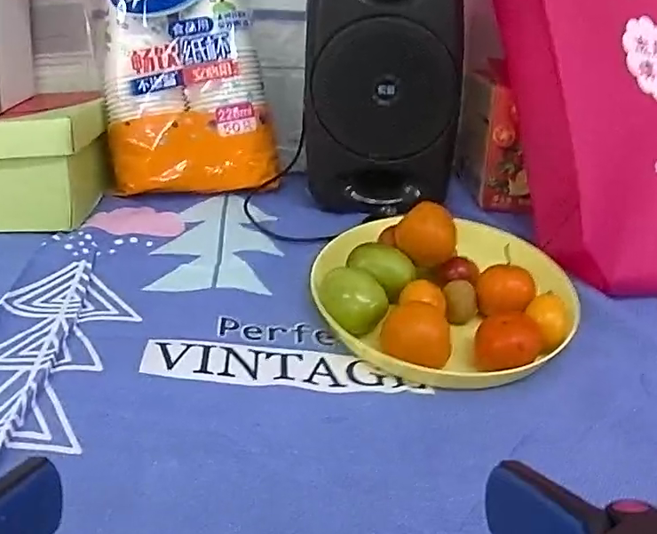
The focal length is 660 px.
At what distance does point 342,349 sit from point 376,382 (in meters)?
0.04

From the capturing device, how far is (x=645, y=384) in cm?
38.8

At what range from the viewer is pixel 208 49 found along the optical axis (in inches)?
21.23

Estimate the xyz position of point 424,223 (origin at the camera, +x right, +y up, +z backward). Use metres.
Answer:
(0.065, 0.030, -0.445)

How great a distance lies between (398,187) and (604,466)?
0.31m

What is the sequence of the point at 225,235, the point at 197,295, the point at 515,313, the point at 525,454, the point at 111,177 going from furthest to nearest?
the point at 111,177 > the point at 225,235 > the point at 197,295 > the point at 515,313 > the point at 525,454

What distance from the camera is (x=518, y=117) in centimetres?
52.1

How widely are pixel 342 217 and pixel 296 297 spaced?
0.13 m

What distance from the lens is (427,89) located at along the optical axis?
0.52 metres

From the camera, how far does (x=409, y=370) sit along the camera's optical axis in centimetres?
37.6

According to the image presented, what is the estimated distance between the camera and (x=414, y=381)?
0.38 m

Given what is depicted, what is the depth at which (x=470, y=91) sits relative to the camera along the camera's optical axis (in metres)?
0.61

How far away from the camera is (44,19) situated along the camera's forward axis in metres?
0.57

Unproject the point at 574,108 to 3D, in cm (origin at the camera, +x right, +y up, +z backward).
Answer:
(18.0, 11.5, -44.9)

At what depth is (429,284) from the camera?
418 millimetres

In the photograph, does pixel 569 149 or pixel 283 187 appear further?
pixel 283 187

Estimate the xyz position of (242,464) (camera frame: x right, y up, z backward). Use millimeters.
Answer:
(-41, -97, -313)

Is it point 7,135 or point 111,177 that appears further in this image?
point 111,177

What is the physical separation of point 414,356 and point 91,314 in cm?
20.9

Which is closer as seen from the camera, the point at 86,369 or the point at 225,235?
the point at 86,369

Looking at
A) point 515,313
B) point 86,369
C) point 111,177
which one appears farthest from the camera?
point 111,177

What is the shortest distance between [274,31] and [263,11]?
0.02 m

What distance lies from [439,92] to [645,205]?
0.608 ft
